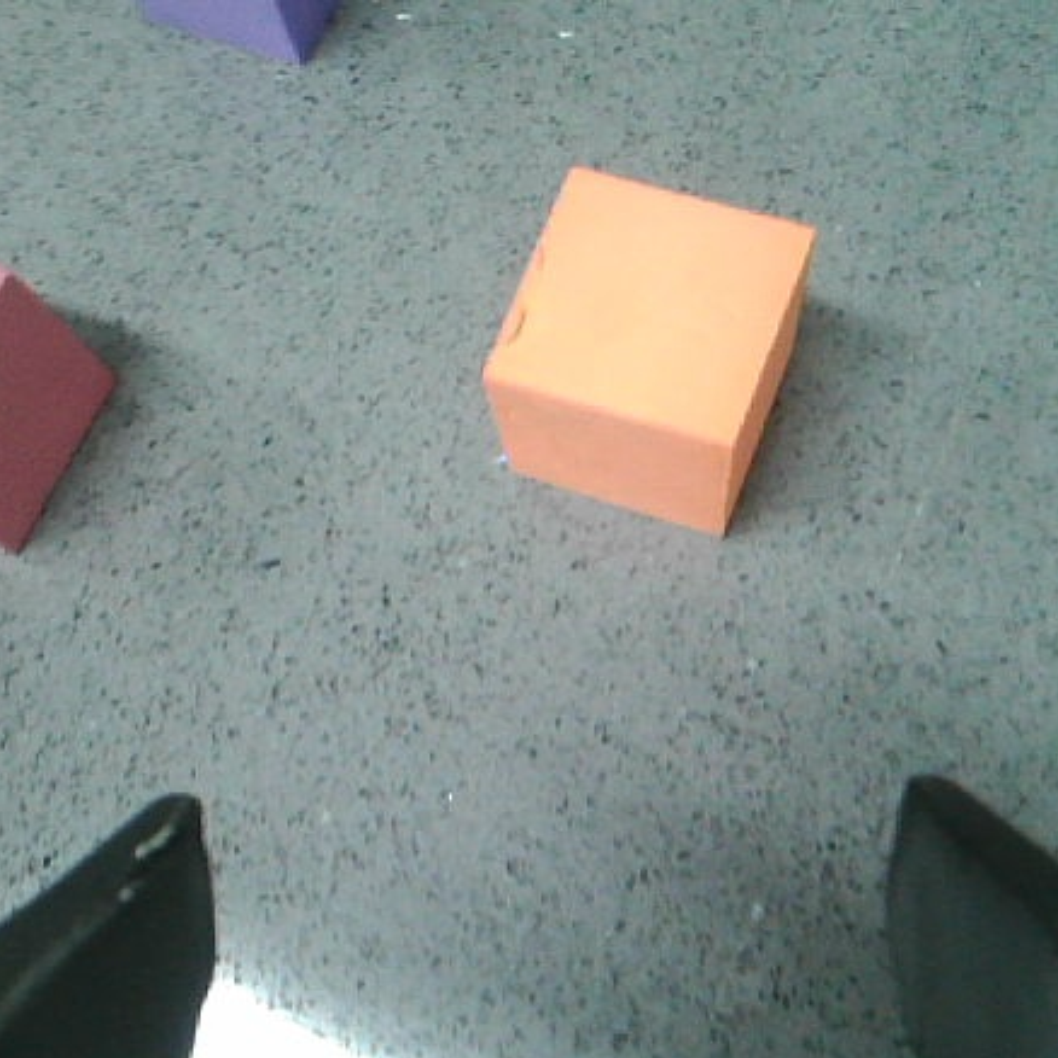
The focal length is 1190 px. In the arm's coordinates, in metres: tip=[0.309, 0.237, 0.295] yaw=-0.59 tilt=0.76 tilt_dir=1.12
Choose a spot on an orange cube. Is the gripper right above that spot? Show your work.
Orange cube: pixel (648, 332)
Going straight down, the gripper lands at: (680, 976)
Gap right in the image ≈ 0.004 m
Gap up in the image ≈ 0.136 m
Image right, in the arm's axes = (cos(yaw), sin(yaw)) = (cos(-0.59), sin(-0.59)) = (0.831, -0.556)
Image up, in the arm's axes = (-sin(yaw), cos(yaw)) = (0.556, 0.831)
Move = gap right × image right + gap up × image up = 0.004 × (0.831, -0.556) + 0.136 × (0.556, 0.831) = (0.079, 0.111) m
Goal = tip + move = (0.309, 0.237) + (0.079, 0.111) = (0.388, 0.348) m
Length of the move = √(0.079² + 0.111²) = 0.136 m
Lined up (within 0.02 m)? 0.136 ≥ 0.02, so no
